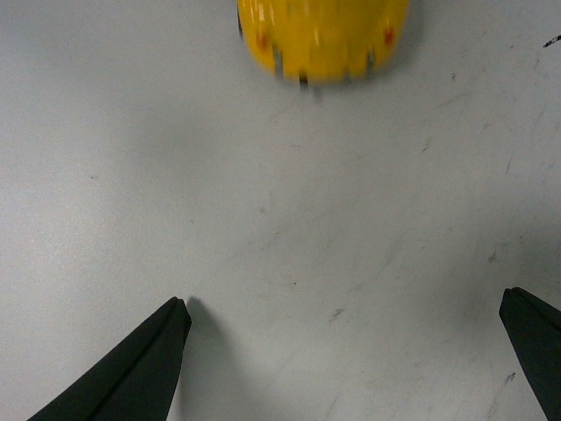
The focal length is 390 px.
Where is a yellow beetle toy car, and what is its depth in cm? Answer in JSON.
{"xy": [323, 22], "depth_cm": 9.1}
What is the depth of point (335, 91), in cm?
10.9
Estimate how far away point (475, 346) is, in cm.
11.0
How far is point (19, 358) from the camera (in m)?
0.101
